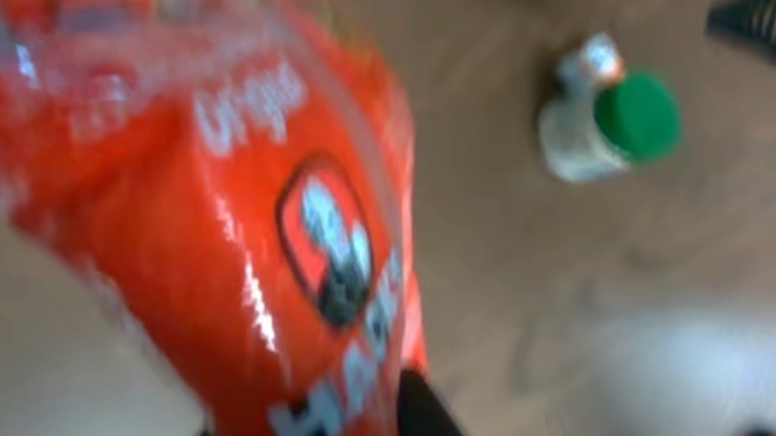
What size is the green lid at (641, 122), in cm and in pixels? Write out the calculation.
True span ≈ 6.2 cm
Endpoints: (619, 83), (661, 156)
Span in pixels = √((661 − 619)² + (156 − 83)²) = 84 px
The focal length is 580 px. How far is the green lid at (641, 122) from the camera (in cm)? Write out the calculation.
Distance = focal length × true span ÷ span in pixels = 580 × 6.2 ÷ 84 = 42.8 cm
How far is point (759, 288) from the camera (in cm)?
56.8
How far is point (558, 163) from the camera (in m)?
0.472
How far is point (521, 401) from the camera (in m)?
0.428
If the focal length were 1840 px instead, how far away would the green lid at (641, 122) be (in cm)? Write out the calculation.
Distance = focal length × true span ÷ span in pixels = 1840 × 6.2 ÷ 84 = 135.8 cm
